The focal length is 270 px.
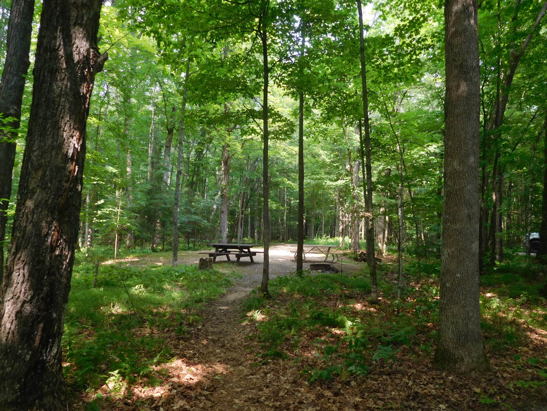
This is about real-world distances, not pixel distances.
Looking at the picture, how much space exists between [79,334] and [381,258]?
14809mm

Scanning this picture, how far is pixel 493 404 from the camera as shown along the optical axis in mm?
3064

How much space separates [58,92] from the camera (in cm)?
276

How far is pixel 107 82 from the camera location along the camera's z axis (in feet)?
36.2

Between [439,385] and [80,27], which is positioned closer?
[80,27]

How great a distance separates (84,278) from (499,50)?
1293 centimetres

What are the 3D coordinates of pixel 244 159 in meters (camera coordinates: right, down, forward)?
(-2.87, -4.48, 26.20)

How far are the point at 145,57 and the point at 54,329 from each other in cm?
1340

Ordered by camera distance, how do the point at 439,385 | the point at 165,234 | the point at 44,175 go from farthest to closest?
the point at 165,234 → the point at 439,385 → the point at 44,175

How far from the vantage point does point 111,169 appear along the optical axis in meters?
11.2

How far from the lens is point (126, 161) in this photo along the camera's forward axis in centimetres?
1980

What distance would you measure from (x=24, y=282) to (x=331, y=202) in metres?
28.3

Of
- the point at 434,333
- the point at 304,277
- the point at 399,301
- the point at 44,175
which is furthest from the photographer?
the point at 304,277

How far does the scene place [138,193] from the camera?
18.4m

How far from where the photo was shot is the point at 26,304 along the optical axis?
257 centimetres

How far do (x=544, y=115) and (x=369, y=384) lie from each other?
13191 millimetres

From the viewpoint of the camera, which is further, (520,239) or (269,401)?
(520,239)

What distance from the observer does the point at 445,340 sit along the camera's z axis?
3803mm

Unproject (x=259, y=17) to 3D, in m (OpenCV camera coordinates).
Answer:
(-0.36, -4.71, 6.76)

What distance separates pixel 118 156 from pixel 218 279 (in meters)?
11.4

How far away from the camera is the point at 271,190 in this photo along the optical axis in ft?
107

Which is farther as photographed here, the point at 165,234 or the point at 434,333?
the point at 165,234

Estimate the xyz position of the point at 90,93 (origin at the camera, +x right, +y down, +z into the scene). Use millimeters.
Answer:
(-2053, -1253, 3018)
